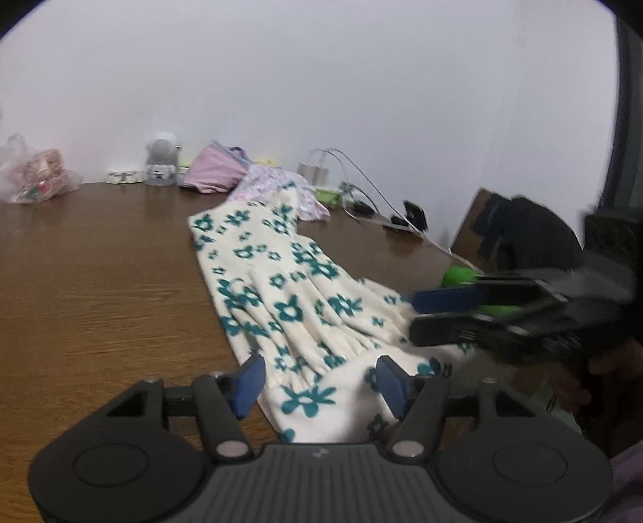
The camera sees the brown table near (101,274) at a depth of 26.0 cm.
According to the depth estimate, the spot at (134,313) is 22.8 cm from the camera.
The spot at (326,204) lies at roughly 72.1 cm from the camera.
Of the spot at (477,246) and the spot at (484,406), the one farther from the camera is the spot at (477,246).
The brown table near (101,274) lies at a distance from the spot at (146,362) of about 14.9 cm.
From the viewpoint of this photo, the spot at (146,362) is 18.9 cm away.
